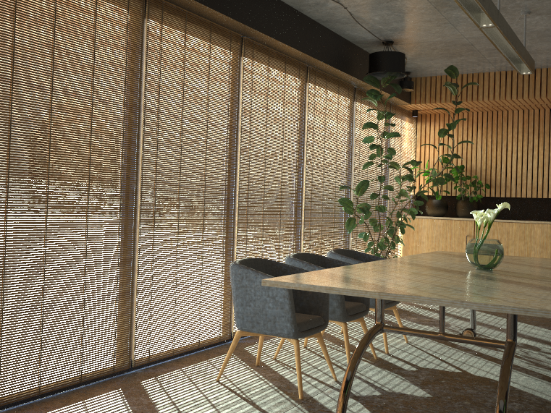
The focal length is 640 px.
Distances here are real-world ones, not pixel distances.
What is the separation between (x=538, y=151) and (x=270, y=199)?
5.73 meters

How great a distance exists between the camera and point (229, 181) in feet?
20.6

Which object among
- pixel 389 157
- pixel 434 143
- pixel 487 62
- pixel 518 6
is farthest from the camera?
pixel 434 143

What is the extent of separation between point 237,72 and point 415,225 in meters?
5.46

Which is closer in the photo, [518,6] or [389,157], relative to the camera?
[518,6]

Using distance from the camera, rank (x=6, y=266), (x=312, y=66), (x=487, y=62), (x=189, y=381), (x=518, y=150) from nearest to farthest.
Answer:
(x=6, y=266), (x=189, y=381), (x=312, y=66), (x=487, y=62), (x=518, y=150)

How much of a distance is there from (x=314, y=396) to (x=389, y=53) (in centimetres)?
469

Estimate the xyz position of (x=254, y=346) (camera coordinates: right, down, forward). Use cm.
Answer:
(-21, 136, 629)

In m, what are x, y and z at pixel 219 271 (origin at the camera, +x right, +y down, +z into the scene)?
(-0.54, 0.63, 6.20)

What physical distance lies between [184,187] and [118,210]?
857mm

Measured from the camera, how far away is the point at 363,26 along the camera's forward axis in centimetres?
727

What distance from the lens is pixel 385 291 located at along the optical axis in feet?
11.8

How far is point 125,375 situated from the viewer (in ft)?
16.6

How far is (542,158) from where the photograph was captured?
10.4 meters

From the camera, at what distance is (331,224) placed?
843cm

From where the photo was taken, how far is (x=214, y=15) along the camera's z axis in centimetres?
571

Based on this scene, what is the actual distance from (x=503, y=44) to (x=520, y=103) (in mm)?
4519

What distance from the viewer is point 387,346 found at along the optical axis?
6231 millimetres

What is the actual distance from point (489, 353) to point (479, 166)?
5126 millimetres

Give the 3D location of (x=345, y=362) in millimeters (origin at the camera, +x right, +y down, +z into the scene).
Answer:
(627, 1392, 5807)

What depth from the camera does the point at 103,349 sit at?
4.86m

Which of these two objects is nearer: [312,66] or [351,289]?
[351,289]

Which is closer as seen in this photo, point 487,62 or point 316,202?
point 316,202
